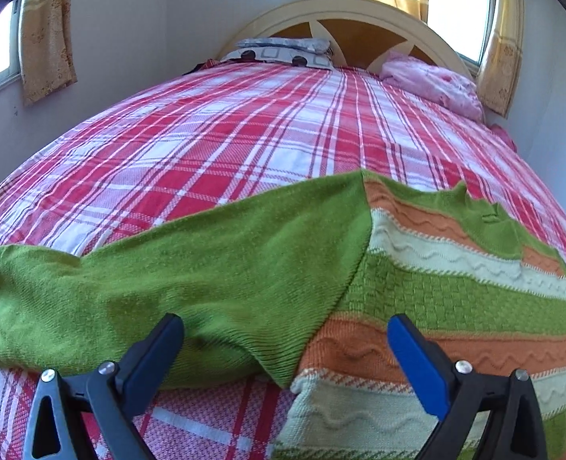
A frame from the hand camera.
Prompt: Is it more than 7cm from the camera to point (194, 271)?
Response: yes

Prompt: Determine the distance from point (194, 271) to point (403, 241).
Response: Just about 14.6cm.

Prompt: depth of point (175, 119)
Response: Approximately 33.6cm.

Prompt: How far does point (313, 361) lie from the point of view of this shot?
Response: 8.8cm from the camera.

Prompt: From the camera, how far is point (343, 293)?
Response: Roughly 12.9cm from the viewpoint.

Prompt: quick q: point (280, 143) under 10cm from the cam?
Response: no

